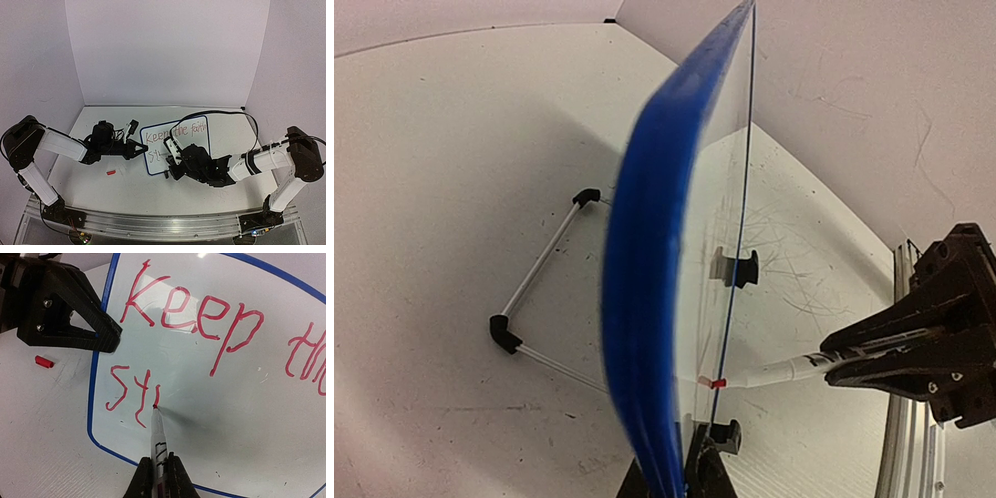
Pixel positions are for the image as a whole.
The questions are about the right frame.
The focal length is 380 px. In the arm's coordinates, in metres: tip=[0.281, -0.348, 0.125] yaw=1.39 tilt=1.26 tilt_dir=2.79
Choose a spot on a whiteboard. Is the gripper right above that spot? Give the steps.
Whiteboard: pixel (650, 277)
Where the gripper would land: (571, 495)
Gap right in the image ≈ -0.036 m (as if seen from straight overhead; perspective puts the point's pixel right of the landing spot)
Gap up in the image ≈ 0.003 m
Image right, in the arm's axes = (cos(yaw), sin(yaw)) = (cos(1.39), sin(1.39)) = (0.180, 0.984)
Image up, in the arm's axes = (-sin(yaw), cos(yaw)) = (-0.984, 0.180)
Move = gap right × image right + gap up × image up = -0.036 × (0.180, 0.984) + 0.003 × (-0.984, 0.180) = (-0.009, -0.035) m
Target = tip + move = (0.281, -0.348) + (-0.009, -0.035) = (0.272, -0.383) m
Distance to move = √((-0.009)² + (-0.035)²) = 0.036 m
Lined up (within 0.02 m)? 0.036 ≥ 0.02, so no
